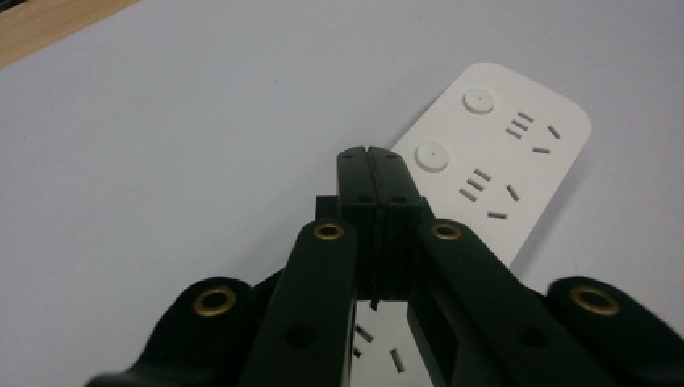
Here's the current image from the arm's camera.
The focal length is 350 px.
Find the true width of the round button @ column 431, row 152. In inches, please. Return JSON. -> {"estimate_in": 0.6}
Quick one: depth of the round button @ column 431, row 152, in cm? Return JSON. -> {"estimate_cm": 15.7}
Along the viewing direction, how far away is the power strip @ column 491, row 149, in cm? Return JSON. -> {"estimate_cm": 16.0}
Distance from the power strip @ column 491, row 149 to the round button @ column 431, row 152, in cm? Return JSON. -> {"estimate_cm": 2.9}
